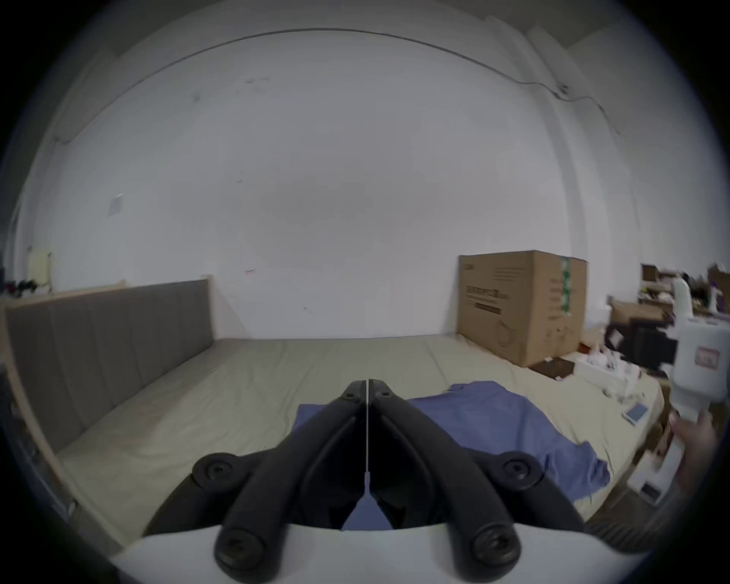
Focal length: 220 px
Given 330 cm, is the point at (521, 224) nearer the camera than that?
yes

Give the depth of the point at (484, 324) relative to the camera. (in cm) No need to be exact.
Roughly 104 cm.

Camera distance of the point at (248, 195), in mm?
Somewhere near 1067 mm.

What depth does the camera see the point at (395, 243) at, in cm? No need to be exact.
122 cm or so.

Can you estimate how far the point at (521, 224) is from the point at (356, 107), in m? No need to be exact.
About 1.48 m apart.

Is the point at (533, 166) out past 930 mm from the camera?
yes

